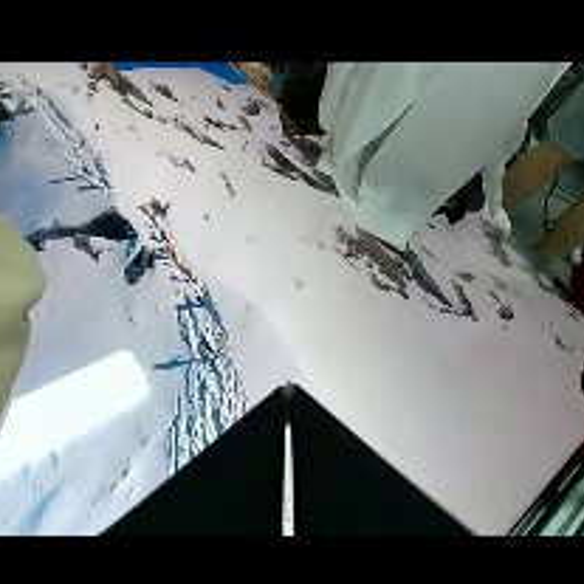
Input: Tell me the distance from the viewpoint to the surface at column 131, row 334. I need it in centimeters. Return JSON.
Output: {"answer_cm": 68.4}
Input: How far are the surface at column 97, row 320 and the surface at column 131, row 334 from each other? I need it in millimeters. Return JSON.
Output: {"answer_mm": 37}
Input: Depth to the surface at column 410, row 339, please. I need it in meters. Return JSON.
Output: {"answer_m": 0.884}
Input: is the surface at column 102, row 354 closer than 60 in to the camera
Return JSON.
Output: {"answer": true}
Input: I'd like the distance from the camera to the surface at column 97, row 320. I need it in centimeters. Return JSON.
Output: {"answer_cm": 67.3}
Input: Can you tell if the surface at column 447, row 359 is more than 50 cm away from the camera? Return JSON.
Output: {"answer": true}
